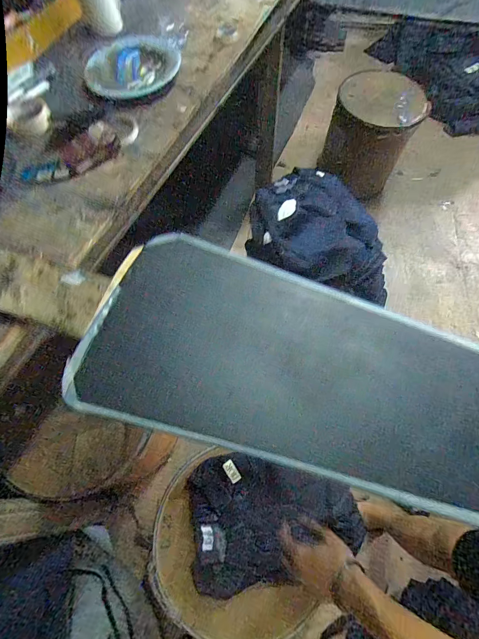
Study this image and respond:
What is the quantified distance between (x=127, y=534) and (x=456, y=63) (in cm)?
244.6

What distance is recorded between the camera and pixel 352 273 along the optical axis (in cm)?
101.1

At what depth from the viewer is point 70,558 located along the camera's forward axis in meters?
0.973

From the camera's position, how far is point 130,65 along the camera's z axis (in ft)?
2.234

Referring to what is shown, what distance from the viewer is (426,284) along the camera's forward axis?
4.659 feet

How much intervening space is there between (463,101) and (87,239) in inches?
83.61

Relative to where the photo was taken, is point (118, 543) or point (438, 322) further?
point (438, 322)

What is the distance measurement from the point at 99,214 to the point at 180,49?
46.0 cm

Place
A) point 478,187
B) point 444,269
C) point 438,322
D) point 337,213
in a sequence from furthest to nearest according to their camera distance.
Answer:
point 478,187
point 444,269
point 438,322
point 337,213

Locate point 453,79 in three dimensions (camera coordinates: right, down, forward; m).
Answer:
(1.095, -1.226, 1.664)

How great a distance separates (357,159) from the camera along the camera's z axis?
1.465 meters

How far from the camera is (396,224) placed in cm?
152.8

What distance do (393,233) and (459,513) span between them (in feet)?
4.626

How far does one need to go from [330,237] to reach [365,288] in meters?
0.221

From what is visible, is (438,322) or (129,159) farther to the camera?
(438,322)

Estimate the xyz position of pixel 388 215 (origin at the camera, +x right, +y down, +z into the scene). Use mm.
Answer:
(702, -489, 1540)

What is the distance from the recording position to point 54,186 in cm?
56.3

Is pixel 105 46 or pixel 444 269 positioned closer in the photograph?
pixel 105 46

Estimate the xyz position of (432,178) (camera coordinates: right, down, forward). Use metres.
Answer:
(0.924, -0.672, 1.558)

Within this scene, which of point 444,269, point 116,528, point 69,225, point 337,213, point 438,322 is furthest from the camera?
point 444,269

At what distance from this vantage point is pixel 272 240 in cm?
92.8

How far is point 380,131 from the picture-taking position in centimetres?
131.1

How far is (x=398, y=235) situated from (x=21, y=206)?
1.462m
